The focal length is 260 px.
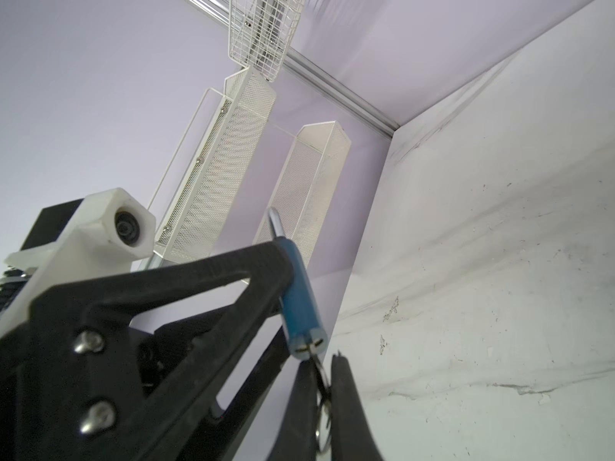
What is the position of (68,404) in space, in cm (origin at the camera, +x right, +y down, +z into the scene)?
(-5.9, 4.0, 6.9)

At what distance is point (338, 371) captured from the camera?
8.4 centimetres

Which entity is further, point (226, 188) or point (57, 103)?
point (57, 103)

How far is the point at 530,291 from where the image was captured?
250mm

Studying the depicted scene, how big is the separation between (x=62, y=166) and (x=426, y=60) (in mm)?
703

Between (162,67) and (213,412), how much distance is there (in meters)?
0.628

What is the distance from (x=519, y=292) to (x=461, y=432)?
14.8 centimetres

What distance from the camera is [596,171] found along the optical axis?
9.19 inches

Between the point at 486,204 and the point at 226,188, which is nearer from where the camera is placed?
the point at 486,204

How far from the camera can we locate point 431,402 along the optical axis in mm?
306

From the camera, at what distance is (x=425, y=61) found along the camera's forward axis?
495mm

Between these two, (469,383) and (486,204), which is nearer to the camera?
(469,383)

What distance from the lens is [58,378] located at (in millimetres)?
71

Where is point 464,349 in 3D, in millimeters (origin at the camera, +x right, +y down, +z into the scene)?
(181, 128, 292)

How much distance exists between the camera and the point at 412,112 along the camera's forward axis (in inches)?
24.74

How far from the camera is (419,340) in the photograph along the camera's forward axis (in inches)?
13.98

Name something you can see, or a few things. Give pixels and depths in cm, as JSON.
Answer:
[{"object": "key", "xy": [318, 369], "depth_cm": 8.7}]

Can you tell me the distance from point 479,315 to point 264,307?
0.303 m
